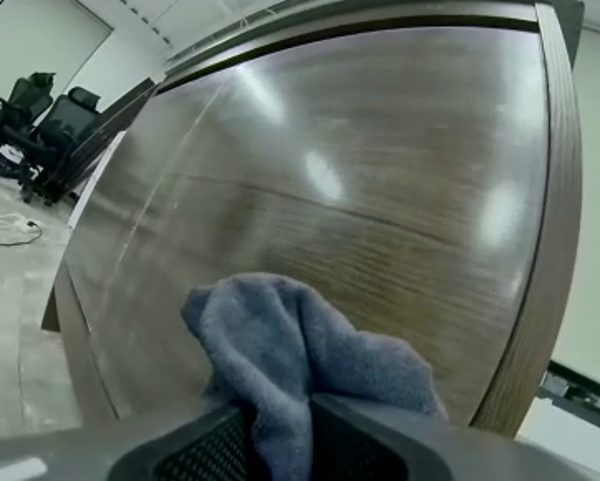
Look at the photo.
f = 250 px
In this photo, of the spot at (264,103) and the cloth at (297,387), the more distant one is the spot at (264,103).
In the real scene, the spot at (396,292) and the cloth at (297,387) are separated by 6 cm, point to point.
Checking the spot at (176,425) against the spot at (348,261), the one with less depth is the spot at (176,425).
Measured from the camera, the spot at (466,279) is 10 cm away.
Ranking the spot at (396,292) and the spot at (176,106) by depth, the farther comes out as the spot at (176,106).
By my estimate, the spot at (433,297) is 10 cm from the camera.
The segment joining the spot at (176,106) and the spot at (348,261) has a length of 45 cm.
